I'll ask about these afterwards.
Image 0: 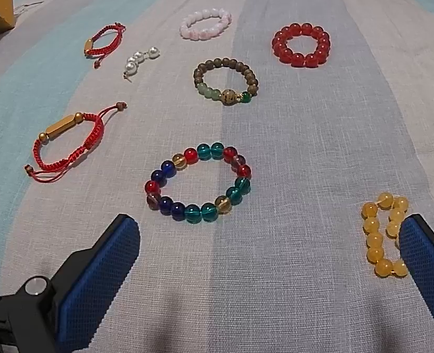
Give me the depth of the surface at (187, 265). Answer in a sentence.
It's 176 mm away.

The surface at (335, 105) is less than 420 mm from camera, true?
yes

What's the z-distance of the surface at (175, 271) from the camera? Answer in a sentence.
It's 174 mm away.

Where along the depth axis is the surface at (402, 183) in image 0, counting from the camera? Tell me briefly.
About 190 mm from the camera.

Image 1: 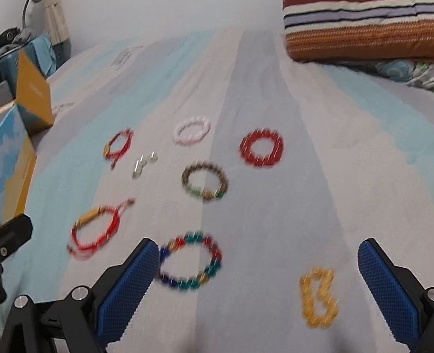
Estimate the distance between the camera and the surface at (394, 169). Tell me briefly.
Depth: 280 mm.

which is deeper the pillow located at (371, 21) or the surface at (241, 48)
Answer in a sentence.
The surface at (241, 48) lies farther out.

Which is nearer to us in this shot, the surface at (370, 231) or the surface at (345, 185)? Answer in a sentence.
The surface at (370, 231) is closer.

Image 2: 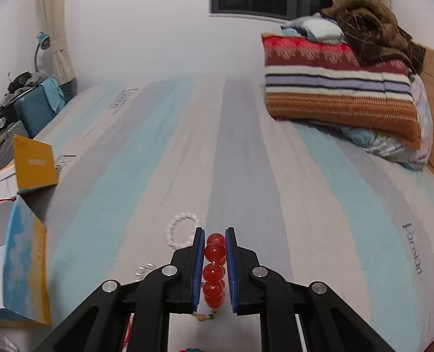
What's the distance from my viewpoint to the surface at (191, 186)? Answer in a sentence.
I'd estimate 428 mm.

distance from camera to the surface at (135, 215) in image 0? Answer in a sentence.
The surface at (135, 215) in image 0 sits about 199 mm away.

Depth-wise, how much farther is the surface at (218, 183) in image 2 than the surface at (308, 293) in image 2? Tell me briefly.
376 mm more distance.

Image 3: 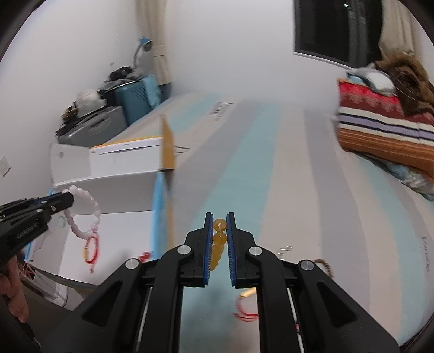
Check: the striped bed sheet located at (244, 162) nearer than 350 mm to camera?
no

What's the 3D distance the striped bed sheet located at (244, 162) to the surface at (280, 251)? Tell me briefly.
Around 338 mm.

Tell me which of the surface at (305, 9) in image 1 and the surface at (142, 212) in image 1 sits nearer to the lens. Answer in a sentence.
The surface at (142, 212) in image 1 sits closer.

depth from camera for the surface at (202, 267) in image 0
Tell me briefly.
About 174 mm.

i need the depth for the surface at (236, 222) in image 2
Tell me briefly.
Close to 349 mm.

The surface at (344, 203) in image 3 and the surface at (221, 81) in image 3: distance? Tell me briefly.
About 1131 mm.

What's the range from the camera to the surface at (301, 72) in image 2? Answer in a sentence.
It's 610 mm away.

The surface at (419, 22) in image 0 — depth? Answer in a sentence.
It's 341 mm away.

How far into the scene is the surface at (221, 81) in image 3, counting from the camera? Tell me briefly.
1108 mm.

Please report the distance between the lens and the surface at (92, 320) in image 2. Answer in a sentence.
I'd say 41 mm.

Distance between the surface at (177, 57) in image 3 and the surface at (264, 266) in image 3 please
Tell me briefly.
approx 1451 mm

